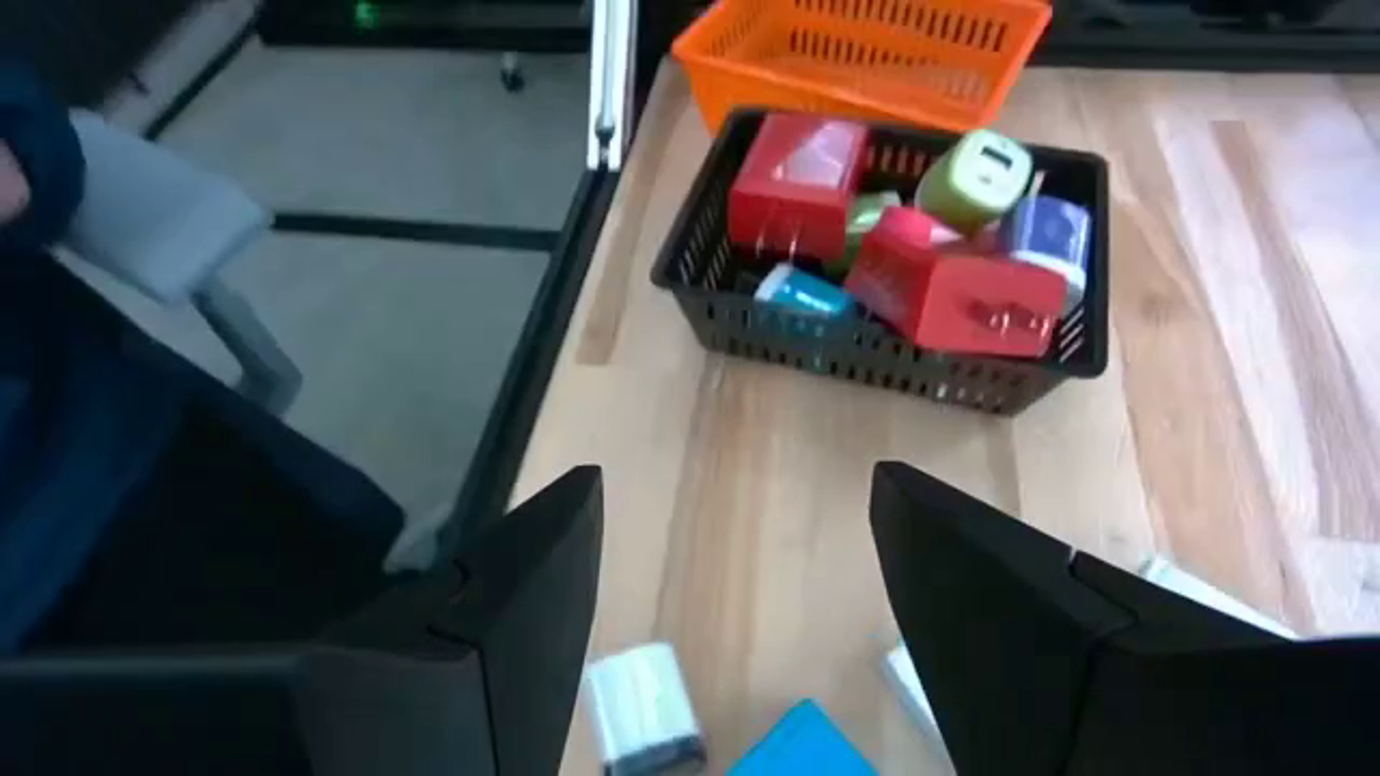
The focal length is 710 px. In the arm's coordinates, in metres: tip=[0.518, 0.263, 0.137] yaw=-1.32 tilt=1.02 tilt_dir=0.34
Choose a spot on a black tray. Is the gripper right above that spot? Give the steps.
Black tray: pixel (865, 354)
Spot straight below the gripper: (782, 710)
Gap right in the image: about 0.040 m
Gap up in the image: about 0.115 m
Image right, in the arm's axes = (cos(yaw), sin(yaw)) = (cos(-1.32), sin(-1.32)) = (0.248, -0.969)
Image up, in the arm's axes = (-sin(yaw), cos(yaw)) = (0.969, 0.248)
Move = gap right * image right + gap up * image up = 0.040 * (0.248, -0.969) + 0.115 * (0.969, 0.248) = (0.121, -0.010) m
New position = tip + move = (0.518, 0.263) + (0.121, -0.010) = (0.639, 0.253) m
Length of the move = sqrt(0.121^2 + (-0.010)^2) = 0.121 m
Lined up (within 0.02 m)? 0.121 >= 0.02, so no
